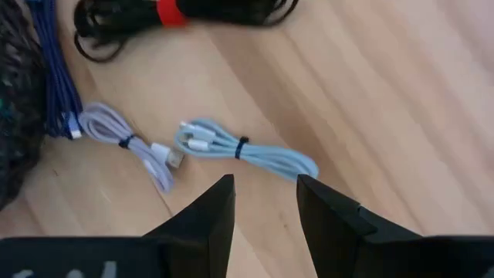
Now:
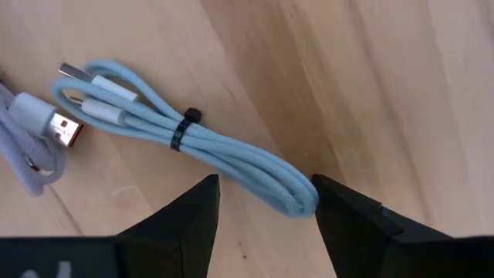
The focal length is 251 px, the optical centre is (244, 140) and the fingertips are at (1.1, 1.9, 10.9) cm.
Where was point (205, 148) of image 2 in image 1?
[253, 154]
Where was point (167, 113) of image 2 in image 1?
[231, 140]
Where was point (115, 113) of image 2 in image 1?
[205, 143]
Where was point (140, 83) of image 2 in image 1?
[216, 126]
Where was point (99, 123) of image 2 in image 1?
[195, 152]
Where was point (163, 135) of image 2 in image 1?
[230, 151]
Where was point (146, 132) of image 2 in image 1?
[220, 152]
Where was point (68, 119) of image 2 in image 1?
[176, 154]
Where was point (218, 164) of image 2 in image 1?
[262, 161]
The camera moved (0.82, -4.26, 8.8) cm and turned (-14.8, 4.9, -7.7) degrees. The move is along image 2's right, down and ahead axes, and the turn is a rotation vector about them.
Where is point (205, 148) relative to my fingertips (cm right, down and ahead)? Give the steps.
In image 1: (253, 154)
Lens distortion: small
With the camera's turn undone = (253, 154) rotated by (14.8, -4.9, 7.7) degrees = (234, 88)
Parallax in y = 88 - 148 = -60 px
Pixels from centre = 88 - 140 = -52 px
Depth = (focal length · move down - pixels from centre · move ahead) / parallax = (251 · (-4.26) - (-52) · 8.8) / (-60) = (-1069.26 - (-457.6)) / (-60) = -611.66 / (-60) = 10.2 cm
Right of the camera = (x - centre x) · depth / focal length = (205 - 244) · 10.2 / 251 = -1.6 cm
Down from the camera = (y - centre y) · depth / focal length = (148 - 140) · 10.2 / 251 = 0.3 cm
From the fingertips = (right, down, depth) - fingertips = (-1.6, 0.3, 10.2) - (1.1, 1.9, 10.9) = (-2.7, -1.6, -0.7) cm
Between the fingers? maybe
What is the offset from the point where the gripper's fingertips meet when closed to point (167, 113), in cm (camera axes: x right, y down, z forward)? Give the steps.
In image 1: (231, 140)
Lens distortion: small
With the camera's turn undone = (231, 140) rotated by (14.8, -4.9, 7.7) degrees = (213, 70)
Parallax in x = 213 - 167 = 46 px
Pixels from centre = 213 - 244 = -31 px
Depth = (focal length · move right - pixels from centre · move ahead) / parallax = (251 · 0.82 - (-31) · 8.8) / 46 = (205.82 - (-272.8)) / 46 = 478.62 / 46 = 10.4 cm
Right of the camera = (x - centre x) · depth / focal length = (167 - 244) · 10.4 / 251 = -3.2 cm
Down from the camera = (y - centre y) · depth / focal length = (113 - 140) · 10.4 / 251 = -1.1 cm
From the fingertips = (right, down, depth) - fingertips = (-3.2, -1.1, 10.4) - (1.1, 1.9, 10.9) = (-4.3, -3.0, -0.5) cm
Between the fingers? no
